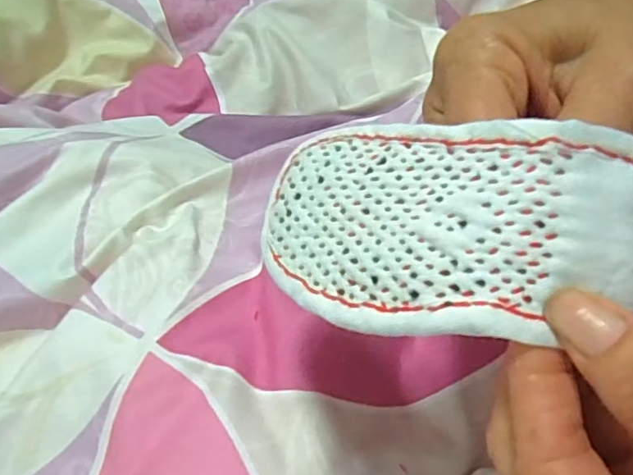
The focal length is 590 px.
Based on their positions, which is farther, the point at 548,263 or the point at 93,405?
the point at 93,405

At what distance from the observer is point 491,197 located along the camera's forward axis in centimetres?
14.6

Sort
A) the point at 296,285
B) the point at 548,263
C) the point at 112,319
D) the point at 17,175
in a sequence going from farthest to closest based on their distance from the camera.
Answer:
the point at 17,175, the point at 112,319, the point at 296,285, the point at 548,263

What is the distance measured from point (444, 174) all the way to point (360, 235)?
0.03 metres

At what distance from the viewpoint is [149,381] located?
0.24 m

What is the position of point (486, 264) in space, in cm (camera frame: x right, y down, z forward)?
(4.2, 0.7, 14.2)

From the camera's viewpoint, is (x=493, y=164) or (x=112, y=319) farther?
(x=112, y=319)

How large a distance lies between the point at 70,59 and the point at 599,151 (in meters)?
0.44

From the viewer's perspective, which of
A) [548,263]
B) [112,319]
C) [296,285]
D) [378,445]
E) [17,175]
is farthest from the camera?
[17,175]

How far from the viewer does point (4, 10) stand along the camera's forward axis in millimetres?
441

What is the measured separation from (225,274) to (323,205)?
0.388ft

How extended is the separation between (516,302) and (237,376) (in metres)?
0.13

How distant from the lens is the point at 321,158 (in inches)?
7.26

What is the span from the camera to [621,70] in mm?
172

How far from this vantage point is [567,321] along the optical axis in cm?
13.6

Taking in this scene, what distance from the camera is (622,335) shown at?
12.7 cm

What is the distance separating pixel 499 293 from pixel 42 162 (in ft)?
0.88

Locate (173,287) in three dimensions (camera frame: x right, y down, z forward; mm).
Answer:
(-64, 22, 267)

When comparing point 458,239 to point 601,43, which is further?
point 601,43

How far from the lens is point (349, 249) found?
6.49 inches

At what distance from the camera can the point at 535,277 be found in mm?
140

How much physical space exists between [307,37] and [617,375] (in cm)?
37.5

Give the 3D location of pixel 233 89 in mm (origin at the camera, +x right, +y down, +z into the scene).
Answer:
(-61, -109, 436)
